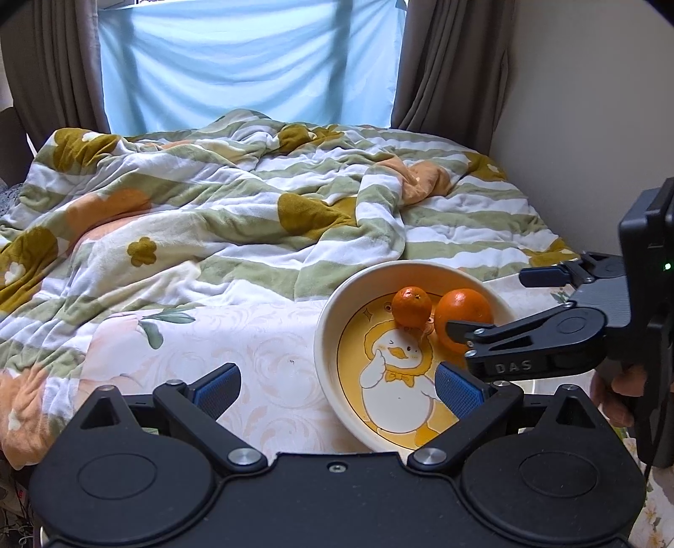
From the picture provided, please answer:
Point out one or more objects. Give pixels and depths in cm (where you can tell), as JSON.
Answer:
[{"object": "wall", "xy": [590, 106]}, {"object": "cream bowl", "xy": [333, 304], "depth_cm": 25.7}, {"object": "rumpled green-striped quilt", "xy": [236, 219], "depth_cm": 60.5}]

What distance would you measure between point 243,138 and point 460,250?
73.1 cm

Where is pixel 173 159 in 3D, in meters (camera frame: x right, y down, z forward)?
(-0.409, -0.336, 0.657)

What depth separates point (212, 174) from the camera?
706 millimetres

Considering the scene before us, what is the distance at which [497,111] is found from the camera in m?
1.03

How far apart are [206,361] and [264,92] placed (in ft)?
4.13

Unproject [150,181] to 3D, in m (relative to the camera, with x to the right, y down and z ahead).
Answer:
(-0.450, -0.271, 0.624)

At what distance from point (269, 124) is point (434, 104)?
0.68m

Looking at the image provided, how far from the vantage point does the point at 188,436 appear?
69 millimetres

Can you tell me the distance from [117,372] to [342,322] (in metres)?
0.21

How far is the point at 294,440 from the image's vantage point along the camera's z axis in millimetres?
214

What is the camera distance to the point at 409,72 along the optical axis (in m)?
1.01

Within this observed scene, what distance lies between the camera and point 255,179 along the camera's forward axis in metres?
0.68

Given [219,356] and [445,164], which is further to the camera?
[445,164]

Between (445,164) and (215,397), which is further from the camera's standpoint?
(445,164)

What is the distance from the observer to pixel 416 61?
3.170ft

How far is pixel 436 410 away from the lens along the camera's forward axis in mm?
232

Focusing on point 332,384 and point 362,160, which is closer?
point 332,384
